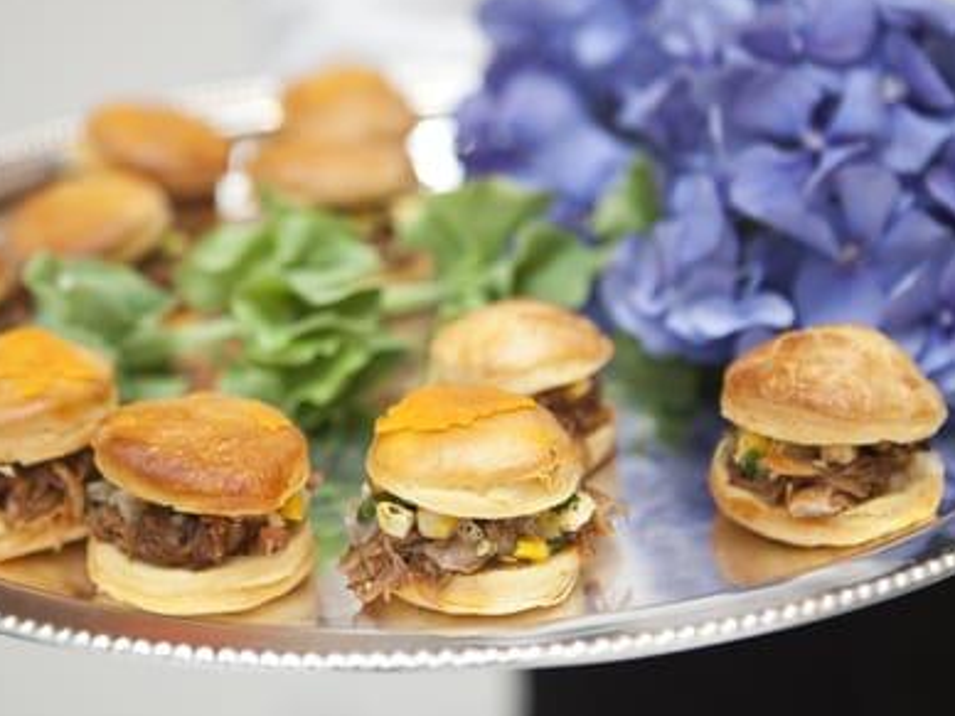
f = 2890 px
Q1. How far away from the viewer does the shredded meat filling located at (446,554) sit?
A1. 65.4 centimeters

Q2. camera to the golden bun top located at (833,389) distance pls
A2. 66.8 centimeters

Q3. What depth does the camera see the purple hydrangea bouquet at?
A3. 72.3 centimeters

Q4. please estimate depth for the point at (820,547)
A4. 66.5 centimeters

